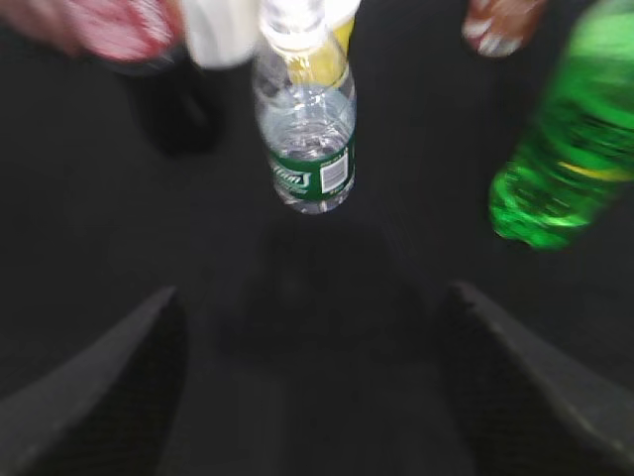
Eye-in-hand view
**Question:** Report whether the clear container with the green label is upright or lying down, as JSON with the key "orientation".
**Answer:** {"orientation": "upright"}

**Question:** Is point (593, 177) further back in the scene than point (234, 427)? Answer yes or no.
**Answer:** No

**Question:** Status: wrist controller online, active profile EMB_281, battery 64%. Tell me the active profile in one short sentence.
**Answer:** The active profile is EMB_281.

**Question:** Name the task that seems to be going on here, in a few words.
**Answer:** Reaching toward drinks bottles

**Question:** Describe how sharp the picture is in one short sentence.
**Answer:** The image is soft, with noticeable blur around the edges and on the gripper.

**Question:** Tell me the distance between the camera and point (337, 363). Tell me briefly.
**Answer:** About 297 millimeters.

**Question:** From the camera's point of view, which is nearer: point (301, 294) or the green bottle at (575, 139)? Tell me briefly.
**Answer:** Going with the green bottle at (575, 139).

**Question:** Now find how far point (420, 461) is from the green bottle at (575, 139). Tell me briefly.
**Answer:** About 190 millimeters, straight-line.

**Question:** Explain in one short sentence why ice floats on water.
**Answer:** Ice floats because it is less dense than liquid water.

